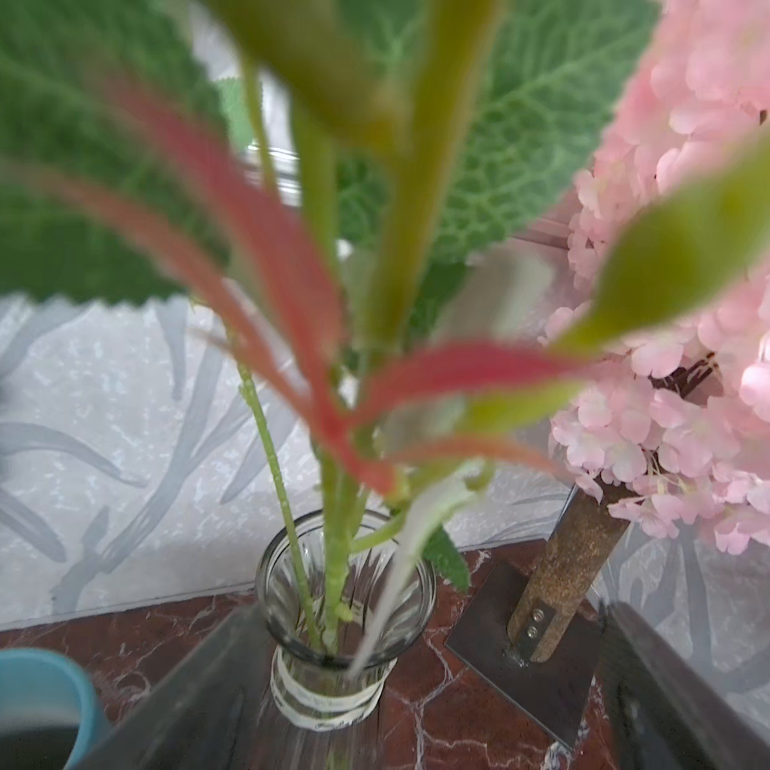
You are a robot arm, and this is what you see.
Prompt: Along the gripper's forward direction, how far do the fingertips have left to the blue vase (centimetres)?
Response: 3.5 centimeters

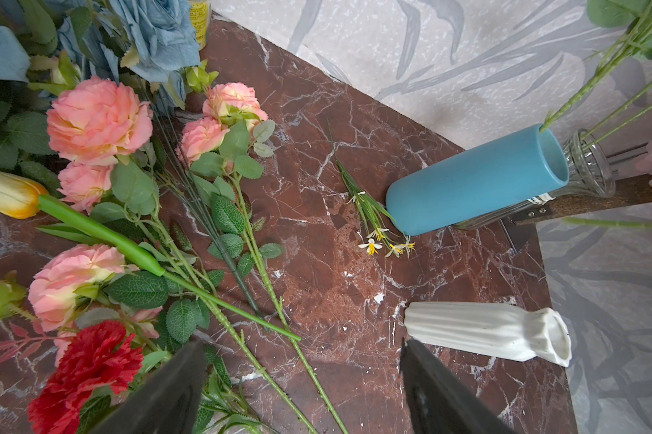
Prompt: Along the gripper's forward direction, how far do the fingertips have left to the red flower (centimetres)?
Response: 3.8 centimeters

